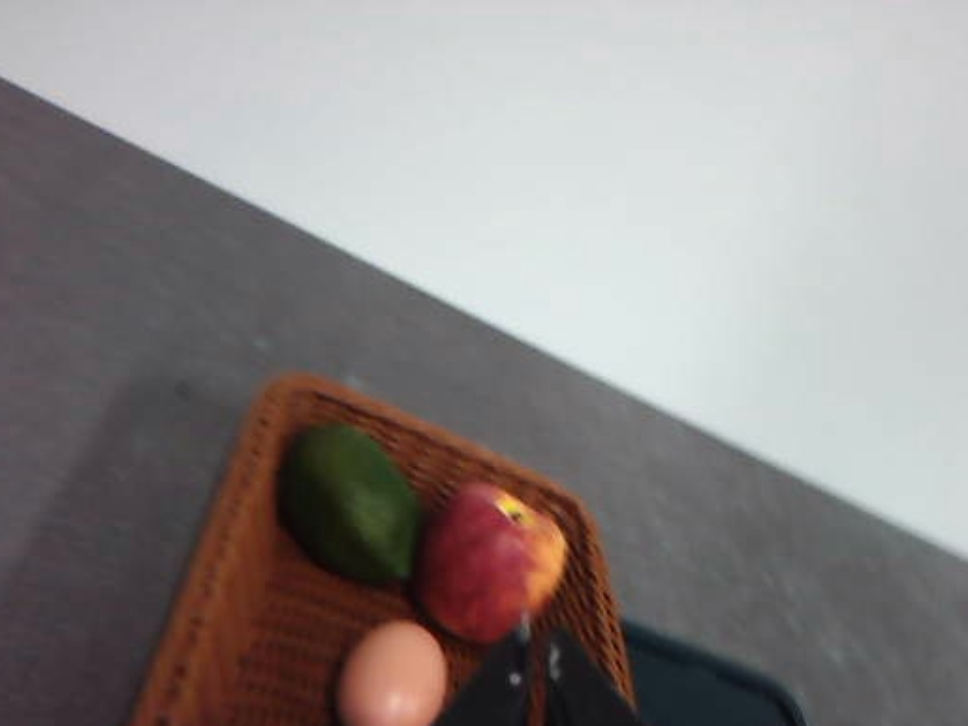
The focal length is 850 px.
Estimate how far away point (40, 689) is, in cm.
31.1
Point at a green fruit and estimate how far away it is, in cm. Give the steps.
Location: (352, 508)
Edges: (350, 427), (350, 576)
Span in the image = 576 - 427 = 149 px
True span ~ 7.1 cm
Depth = focal length * true span / span in the image = 850 * 7.1 / 149 = 40.5 cm
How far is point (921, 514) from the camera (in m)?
0.962
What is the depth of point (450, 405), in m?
0.628
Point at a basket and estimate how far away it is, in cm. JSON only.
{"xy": [264, 625], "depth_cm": 37.2}
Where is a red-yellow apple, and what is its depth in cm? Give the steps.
Location: (493, 555)
Edges: (449, 629), (524, 505)
Span in the image = sqrt((524 - 449)**2 + (629 - 505)**2) = 145 px
True span ~ 6.8 cm
Depth = focal length * true span / span in the image = 850 * 6.8 / 145 = 39.9 cm
